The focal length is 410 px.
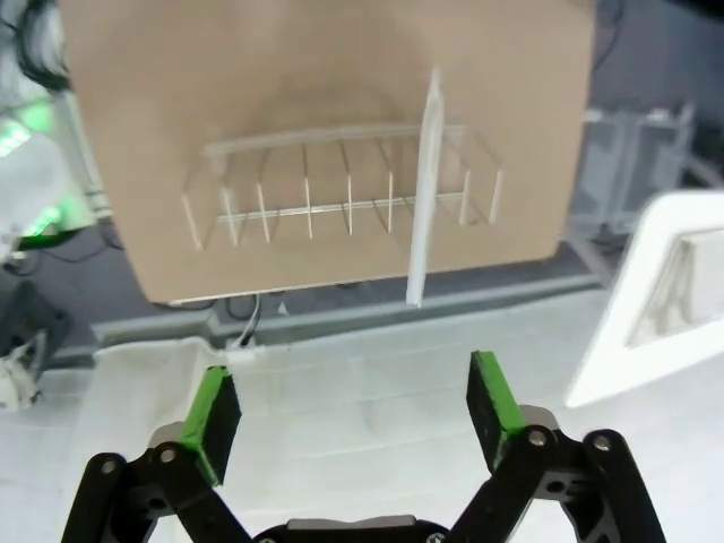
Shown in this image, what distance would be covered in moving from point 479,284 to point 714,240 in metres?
1.22

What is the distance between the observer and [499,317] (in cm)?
180.4

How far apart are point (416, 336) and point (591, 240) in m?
0.93

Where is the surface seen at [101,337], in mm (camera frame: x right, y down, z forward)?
(-1249, 277, 1694)

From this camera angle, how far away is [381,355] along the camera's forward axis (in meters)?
1.70

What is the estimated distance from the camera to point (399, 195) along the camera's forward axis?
484 millimetres

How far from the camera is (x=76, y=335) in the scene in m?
1.67

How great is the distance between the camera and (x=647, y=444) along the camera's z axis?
1231mm

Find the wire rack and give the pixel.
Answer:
(308, 208)

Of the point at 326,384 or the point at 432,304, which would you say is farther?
the point at 432,304

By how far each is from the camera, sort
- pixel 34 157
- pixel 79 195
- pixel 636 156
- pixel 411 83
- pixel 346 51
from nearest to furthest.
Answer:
pixel 346 51 < pixel 411 83 < pixel 34 157 < pixel 79 195 < pixel 636 156

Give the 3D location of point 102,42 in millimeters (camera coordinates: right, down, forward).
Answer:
(-268, -245, 314)

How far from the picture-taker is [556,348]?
163.5 cm

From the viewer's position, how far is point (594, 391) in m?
0.87

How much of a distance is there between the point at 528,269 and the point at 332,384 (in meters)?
1.01

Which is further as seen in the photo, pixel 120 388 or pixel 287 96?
pixel 120 388

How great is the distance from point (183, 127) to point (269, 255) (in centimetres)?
19.2

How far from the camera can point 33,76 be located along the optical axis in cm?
39.9
